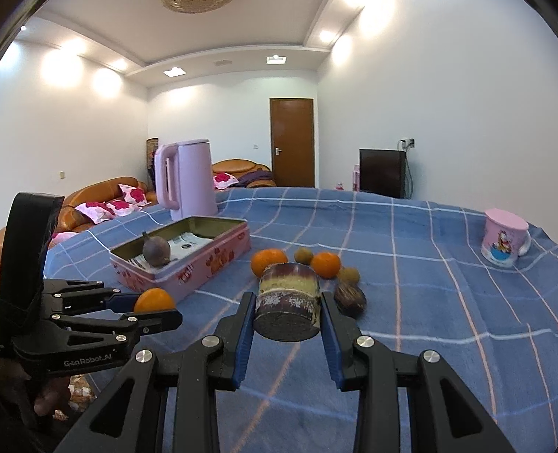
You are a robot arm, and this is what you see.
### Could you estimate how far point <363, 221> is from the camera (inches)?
18.0 inches

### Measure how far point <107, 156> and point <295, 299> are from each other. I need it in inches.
151.7 inches

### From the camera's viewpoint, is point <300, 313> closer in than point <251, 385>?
Yes

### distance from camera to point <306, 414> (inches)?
4.4 inches

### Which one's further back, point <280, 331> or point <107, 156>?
Point <107, 156>

